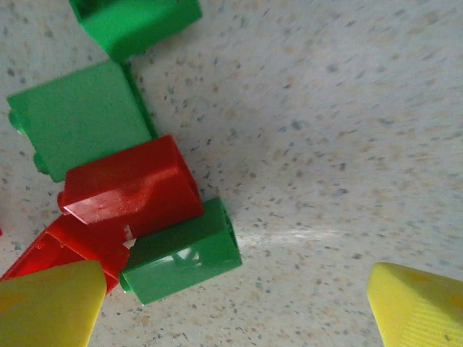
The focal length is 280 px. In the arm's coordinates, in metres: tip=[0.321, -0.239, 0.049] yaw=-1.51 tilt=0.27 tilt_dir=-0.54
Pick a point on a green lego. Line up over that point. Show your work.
Green lego: at (172, 259)
Going straight down, the gripper lands at: (233, 269)
Offset right in the image ≈ -0.021 m
Offset up in the image ≈ 0.004 m
Image right, in the arm's axes = (cos(yaw), sin(yaw)) = (cos(-1.51), sin(-1.51)) = (0.061, -0.998)
Image up, in the arm's axes = (-sin(yaw), cos(yaw)) = (0.998, 0.061)
Move = offset right * image right + offset up * image up = -0.021 * (0.061, -0.998) + 0.004 * (0.998, 0.061) = (0.003, 0.021) m
Target = tip + move = (0.321, -0.239) + (0.003, 0.021) = (0.324, -0.218) m
Distance to move = sqrt(0.003^2 + 0.021^2) = 0.021 m
Lined up before the move (within 0.02 m)? 0.021 >= 0.02, so no
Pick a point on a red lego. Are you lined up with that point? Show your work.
Red lego: at (137, 191)
Going straight down, the gripper lands at: (233, 269)
Offset right in the image ≈ -0.030 m
Offset up in the image ≈ 0.028 m
Image right, in the arm's axes = (cos(yaw), sin(yaw)) = (cos(-1.51), sin(-1.51)) = (0.061, -0.998)
Image up, in the arm's axes = (-sin(yaw), cos(yaw)) = (0.998, 0.061)
Move = offset right * image right + offset up * image up = -0.030 * (0.061, -0.998) + 0.028 * (0.998, 0.061) = (0.026, 0.032) m
Target = tip + move = (0.321, -0.239) + (0.026, 0.032) = (0.347, -0.207) m
Distance to move = sqrt(0.026^2 + 0.032^2) = 0.041 m
Lined up (within 0.02 m)? 0.041 >= 0.02, so no
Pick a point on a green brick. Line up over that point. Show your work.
Green brick: at (126, 27)
Going straight down, the gripper lands at: (233, 269)
Offset right in the image ≈ -0.030 m
Offset up in the image ≈ 0.076 m
Image right, in the arm's axes = (cos(yaw), sin(yaw)) = (cos(-1.51), sin(-1.51)) = (0.061, -0.998)
Image up, in the arm's axes = (-sin(yaw), cos(yaw)) = (0.998, 0.061)
Move = offset right * image right + offset up * image up = -0.030 * (0.061, -0.998) + 0.076 * (0.998, 0.061) = (0.074, 0.035) m
Target = tip + move = (0.321, -0.239) + (0.074, 0.035) = (0.395, -0.204) m
Distance to move = sqrt(0.074^2 + 0.035^2) = 0.082 m
Lined up before the move (within 0.02 m)? 0.082 >= 0.02, so no
